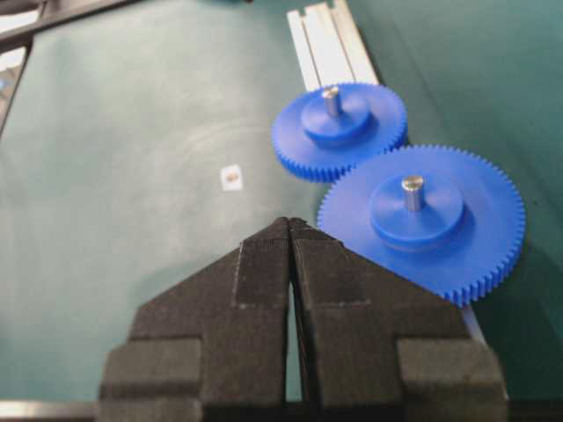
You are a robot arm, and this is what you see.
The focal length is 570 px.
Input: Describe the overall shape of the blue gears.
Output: They are round discs with teeth around their edges.
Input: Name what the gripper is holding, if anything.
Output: Nothing
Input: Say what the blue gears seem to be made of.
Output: The blue gears seem to be made of plastic.
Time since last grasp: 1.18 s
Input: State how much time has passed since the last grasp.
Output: It has been 1.18 s since the last grasp.
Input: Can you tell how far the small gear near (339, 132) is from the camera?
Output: 40.1cm
